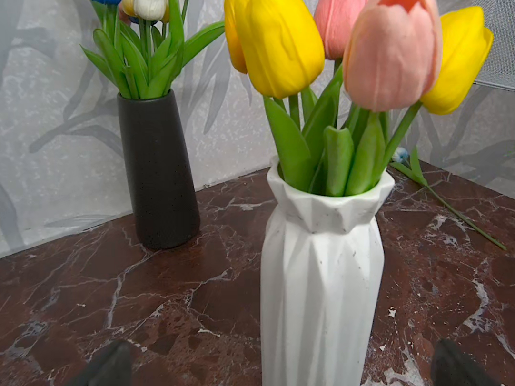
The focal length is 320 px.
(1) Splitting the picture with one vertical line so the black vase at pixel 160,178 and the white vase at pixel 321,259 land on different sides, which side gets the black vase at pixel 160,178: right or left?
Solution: left
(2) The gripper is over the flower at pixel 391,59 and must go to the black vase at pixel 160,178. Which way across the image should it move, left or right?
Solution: left
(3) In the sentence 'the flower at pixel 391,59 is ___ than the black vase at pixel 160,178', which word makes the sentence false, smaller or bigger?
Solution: bigger
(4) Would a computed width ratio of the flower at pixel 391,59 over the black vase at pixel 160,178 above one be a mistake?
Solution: yes
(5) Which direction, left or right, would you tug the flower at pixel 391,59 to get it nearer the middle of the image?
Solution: left
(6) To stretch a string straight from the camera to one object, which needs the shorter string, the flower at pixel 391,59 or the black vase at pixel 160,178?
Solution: the flower
